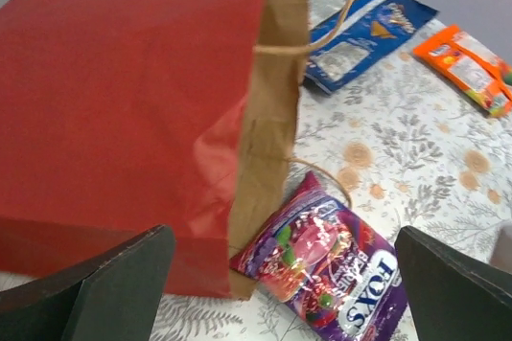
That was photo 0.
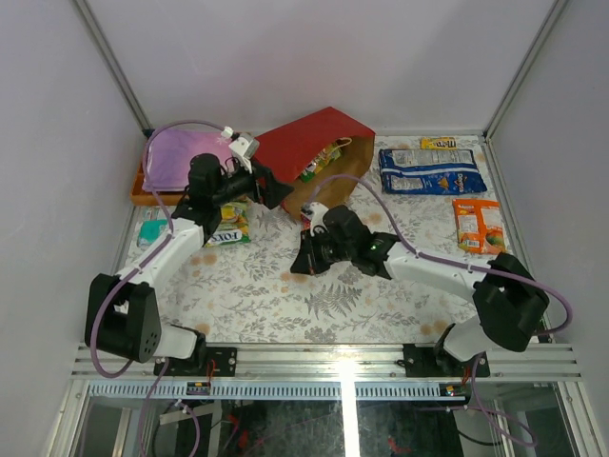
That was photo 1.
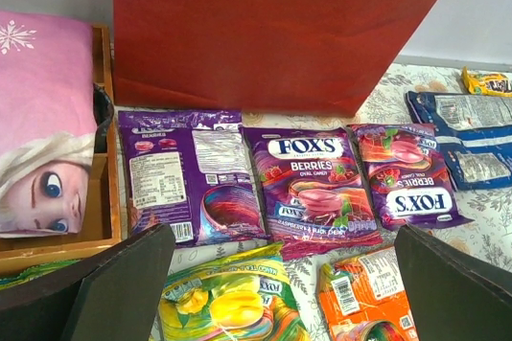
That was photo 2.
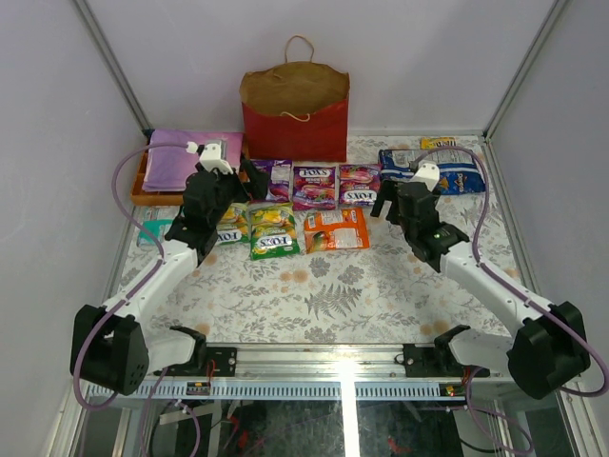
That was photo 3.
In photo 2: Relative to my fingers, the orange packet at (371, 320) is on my right.
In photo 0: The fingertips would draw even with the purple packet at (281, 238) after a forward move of 0.11 m.
